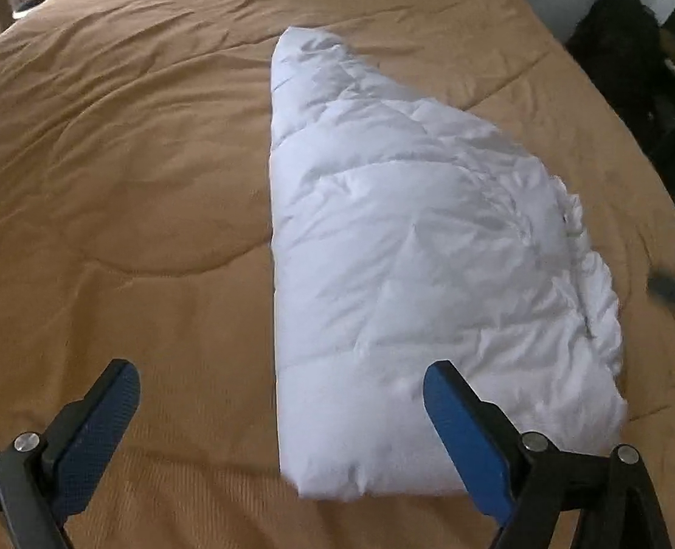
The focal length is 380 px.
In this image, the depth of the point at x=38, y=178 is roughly 10.4 in.
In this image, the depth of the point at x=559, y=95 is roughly 25.5 in.
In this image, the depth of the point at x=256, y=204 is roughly 12.3 in.
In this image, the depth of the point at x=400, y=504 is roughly 8.9 in.
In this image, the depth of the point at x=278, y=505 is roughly 8.2 in.
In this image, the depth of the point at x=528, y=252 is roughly 9.4 in.
